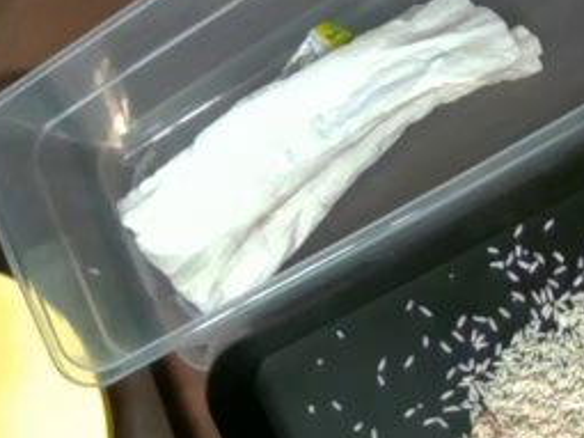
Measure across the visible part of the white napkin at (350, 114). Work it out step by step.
Physical span: about 19.5 cm
Edges: (156, 265), (488, 9)
Span in the image = sqrt((488 - 156)^2 + (265 - 9)^2) = 419 px
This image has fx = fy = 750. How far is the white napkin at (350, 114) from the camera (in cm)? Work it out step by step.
Distance = focal length * physical span / span in the image = 750 * 19.5 / 419 = 34.9 cm
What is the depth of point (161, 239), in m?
0.35
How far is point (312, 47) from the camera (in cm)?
34.6
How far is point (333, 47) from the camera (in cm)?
34.3
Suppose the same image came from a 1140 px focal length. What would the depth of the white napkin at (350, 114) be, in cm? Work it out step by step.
Distance = focal length * physical span / span in the image = 1140 * 19.5 / 419 = 53.1 cm
